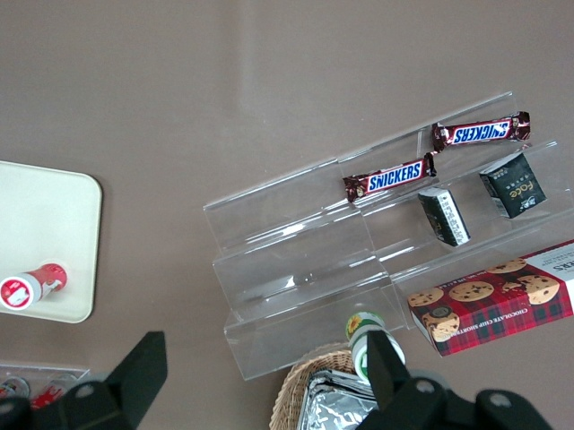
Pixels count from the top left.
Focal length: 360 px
The camera sees the point at column 76, row 183 at a depth of 57 cm.
The image puts the point at column 467, row 270 at a depth of 51 cm.
From the viewpoint of this photo, the point at column 194, row 58 is 55 cm away.
The 3D distance between the point at column 406, row 217 and the point at column 76, row 183 comes to 53 cm.
The estimated distance from the point at column 467, row 270 to the point at column 251, row 390 is 40 cm.
